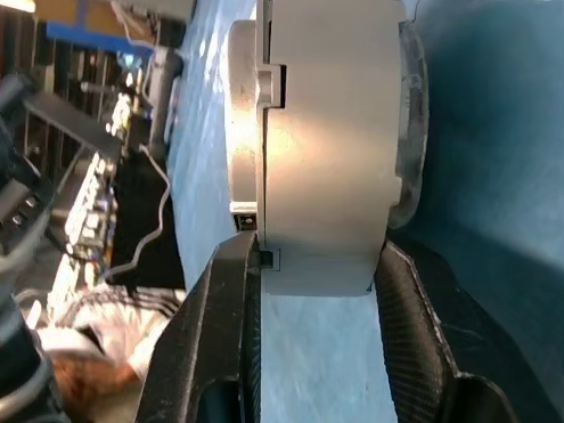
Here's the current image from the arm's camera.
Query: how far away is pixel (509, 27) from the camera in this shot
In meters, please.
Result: 0.096m.
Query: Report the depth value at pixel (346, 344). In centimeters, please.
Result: 13.4cm.
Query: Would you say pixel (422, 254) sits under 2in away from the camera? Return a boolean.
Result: False
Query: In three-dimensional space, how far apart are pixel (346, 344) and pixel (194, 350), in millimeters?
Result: 78mm.
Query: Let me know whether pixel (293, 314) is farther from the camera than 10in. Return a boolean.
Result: False
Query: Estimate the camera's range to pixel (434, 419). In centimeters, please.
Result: 6.4cm.
